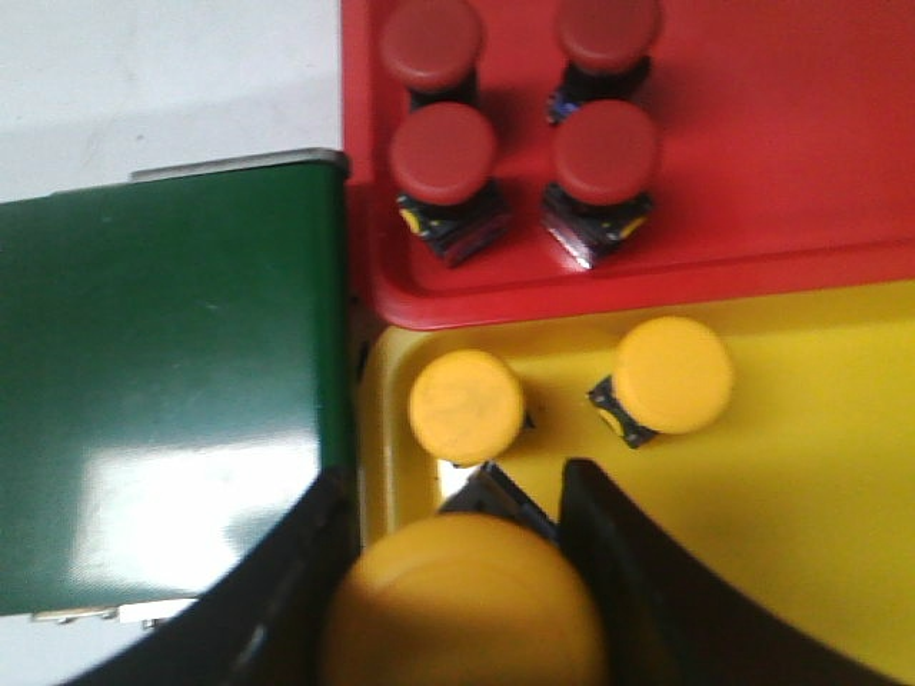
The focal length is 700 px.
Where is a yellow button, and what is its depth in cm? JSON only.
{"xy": [675, 370], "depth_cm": 22.5}
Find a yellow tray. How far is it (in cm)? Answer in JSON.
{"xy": [789, 496], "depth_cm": 28.4}
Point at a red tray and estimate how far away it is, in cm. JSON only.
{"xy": [779, 100], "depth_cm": 31.9}
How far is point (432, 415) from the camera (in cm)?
23.0
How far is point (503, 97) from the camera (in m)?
0.33
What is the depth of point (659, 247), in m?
0.31
